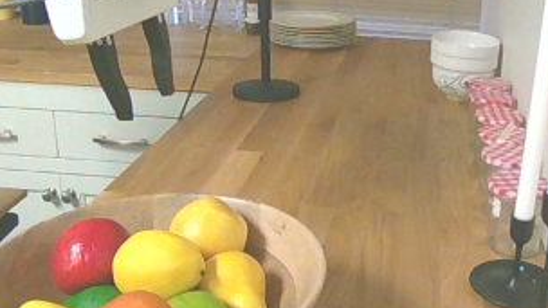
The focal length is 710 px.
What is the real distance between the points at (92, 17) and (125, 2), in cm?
6.0
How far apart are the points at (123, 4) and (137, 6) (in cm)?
2.6
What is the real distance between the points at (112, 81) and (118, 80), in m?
0.008
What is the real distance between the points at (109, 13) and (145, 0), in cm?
7.0
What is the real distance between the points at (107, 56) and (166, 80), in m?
0.11
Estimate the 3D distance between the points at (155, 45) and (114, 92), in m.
0.10
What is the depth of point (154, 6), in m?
0.82
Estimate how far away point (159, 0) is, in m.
0.83
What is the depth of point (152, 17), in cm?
83.1
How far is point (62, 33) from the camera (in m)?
0.70
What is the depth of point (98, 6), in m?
0.72
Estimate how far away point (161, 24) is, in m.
0.84
